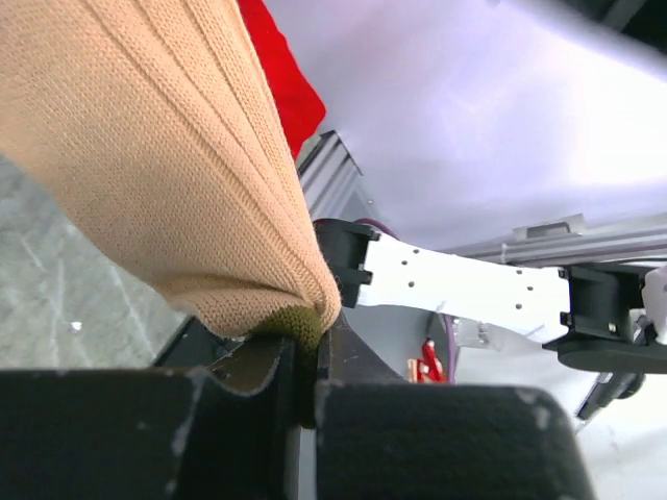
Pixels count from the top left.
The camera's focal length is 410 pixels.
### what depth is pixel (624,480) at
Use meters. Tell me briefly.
That's 1.235 m.

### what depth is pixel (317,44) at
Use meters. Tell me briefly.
That's 0.565 m.

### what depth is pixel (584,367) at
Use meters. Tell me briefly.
That's 0.384 m.

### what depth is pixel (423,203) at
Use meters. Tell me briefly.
That's 0.703 m.

